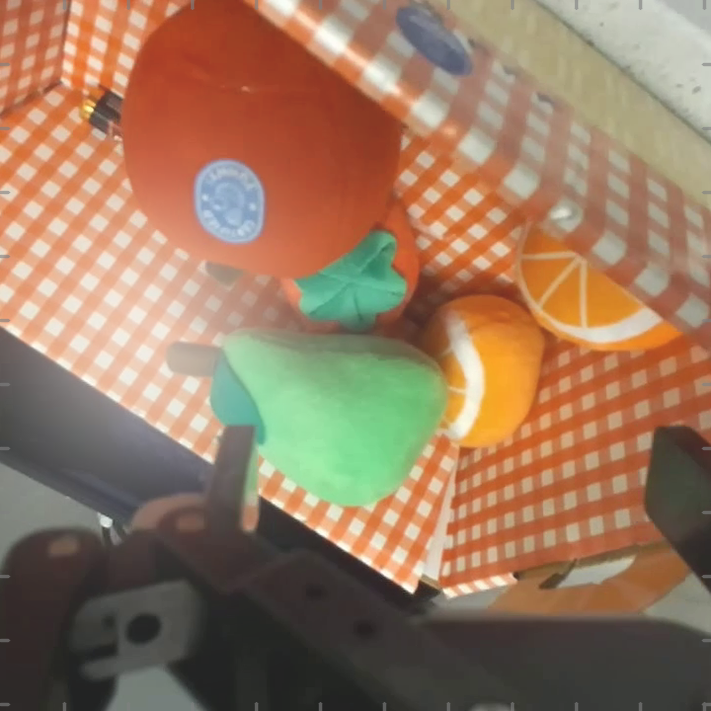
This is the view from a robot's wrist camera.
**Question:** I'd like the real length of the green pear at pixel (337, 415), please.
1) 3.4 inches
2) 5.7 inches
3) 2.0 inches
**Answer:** 1

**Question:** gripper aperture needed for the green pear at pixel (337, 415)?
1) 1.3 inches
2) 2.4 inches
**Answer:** 2

